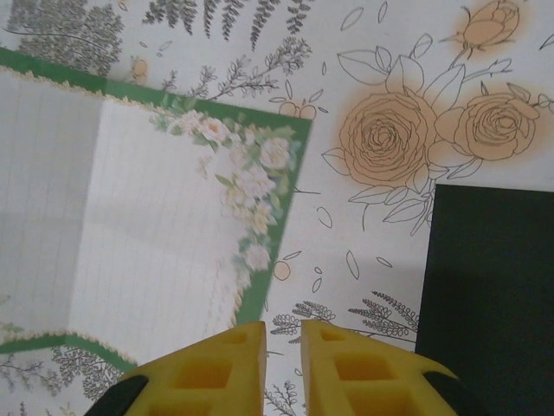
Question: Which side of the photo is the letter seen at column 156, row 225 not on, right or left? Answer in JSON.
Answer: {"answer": "right"}

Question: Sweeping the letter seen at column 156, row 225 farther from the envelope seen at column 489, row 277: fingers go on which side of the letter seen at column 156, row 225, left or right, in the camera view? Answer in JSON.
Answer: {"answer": "right"}

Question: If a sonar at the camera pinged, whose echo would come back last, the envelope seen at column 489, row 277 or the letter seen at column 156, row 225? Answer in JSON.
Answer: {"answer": "the letter"}

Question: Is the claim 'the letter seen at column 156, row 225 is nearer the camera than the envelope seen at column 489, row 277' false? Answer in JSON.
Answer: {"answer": "yes"}

